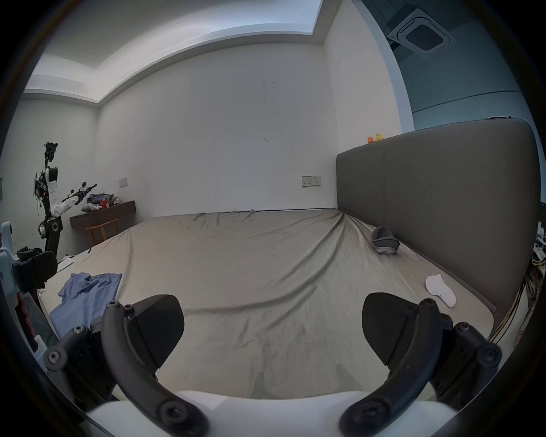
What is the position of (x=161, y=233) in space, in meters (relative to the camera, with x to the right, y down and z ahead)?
(-0.787, 0.105, 0.960)

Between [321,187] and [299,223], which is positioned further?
[321,187]

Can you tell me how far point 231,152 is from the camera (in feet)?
4.50

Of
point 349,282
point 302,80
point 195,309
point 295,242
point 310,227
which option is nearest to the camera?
point 195,309

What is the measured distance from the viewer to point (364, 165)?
34.28 inches

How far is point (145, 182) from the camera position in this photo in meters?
1.41

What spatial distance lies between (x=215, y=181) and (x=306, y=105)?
1.12 meters

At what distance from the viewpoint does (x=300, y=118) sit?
1285 millimetres

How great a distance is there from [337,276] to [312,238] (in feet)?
1.06

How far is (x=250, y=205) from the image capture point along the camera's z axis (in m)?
1.49

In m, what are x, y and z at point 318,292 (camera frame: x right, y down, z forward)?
(0.124, 0.200, 0.400)

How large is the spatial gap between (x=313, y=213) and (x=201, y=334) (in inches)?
45.05

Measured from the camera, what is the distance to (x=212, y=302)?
14.88 inches

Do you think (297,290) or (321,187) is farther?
(321,187)

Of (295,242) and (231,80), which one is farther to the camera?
(231,80)

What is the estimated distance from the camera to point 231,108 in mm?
1263

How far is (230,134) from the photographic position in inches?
52.31

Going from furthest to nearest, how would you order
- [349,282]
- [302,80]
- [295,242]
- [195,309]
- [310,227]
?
[302,80] > [310,227] > [295,242] > [349,282] > [195,309]

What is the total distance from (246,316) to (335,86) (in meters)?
1.81

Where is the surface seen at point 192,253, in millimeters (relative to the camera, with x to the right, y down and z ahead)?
(-370, 160, 667)

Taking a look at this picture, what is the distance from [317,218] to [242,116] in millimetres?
1127

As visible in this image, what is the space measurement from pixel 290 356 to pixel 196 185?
61.15 inches

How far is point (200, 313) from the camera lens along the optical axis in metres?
0.33
